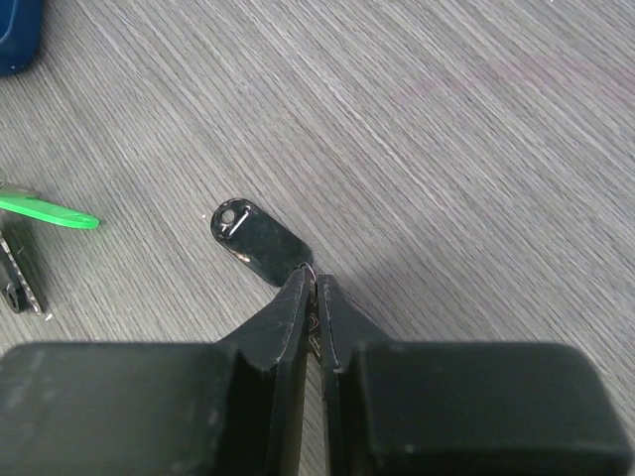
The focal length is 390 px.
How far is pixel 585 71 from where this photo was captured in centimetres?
16.6

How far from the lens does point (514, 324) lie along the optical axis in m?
0.146

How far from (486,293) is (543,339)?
1.02 inches

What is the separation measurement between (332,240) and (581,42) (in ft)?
0.461

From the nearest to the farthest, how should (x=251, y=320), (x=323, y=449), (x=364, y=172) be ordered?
(x=251, y=320) → (x=323, y=449) → (x=364, y=172)

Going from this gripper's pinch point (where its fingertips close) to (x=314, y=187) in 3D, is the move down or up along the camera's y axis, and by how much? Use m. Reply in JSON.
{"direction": "up", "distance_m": 0.039}

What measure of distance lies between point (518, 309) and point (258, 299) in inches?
3.96

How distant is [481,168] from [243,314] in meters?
0.115

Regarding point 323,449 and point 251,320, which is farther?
point 323,449

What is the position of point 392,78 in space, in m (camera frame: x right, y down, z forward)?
(0.033, -0.071, 0.174)

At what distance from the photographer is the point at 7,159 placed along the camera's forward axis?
18.2 cm

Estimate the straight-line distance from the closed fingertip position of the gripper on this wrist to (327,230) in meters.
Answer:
0.024

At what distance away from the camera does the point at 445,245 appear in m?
0.155

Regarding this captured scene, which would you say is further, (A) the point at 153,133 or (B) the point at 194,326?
(A) the point at 153,133

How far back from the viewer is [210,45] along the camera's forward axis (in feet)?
0.612

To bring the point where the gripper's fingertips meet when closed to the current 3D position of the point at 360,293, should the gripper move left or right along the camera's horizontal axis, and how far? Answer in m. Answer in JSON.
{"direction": "right", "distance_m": 0.019}

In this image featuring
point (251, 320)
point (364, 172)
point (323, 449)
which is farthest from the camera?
point (364, 172)

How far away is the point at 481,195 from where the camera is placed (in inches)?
6.22

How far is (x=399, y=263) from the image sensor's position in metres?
0.155

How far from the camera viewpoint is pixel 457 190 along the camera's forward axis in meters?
0.159

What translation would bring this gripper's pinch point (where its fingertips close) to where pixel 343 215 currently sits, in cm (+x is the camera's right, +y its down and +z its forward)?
(1.3, -2.7, 1.2)

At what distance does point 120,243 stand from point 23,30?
11.5cm

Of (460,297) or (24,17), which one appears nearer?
(460,297)

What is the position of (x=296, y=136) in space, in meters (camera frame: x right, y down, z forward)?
(-0.010, -0.045, 0.171)

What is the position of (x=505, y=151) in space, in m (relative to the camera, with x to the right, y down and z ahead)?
(0.078, -0.036, 0.161)

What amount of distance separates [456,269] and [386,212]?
0.117 ft

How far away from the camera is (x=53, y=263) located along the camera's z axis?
16.8cm
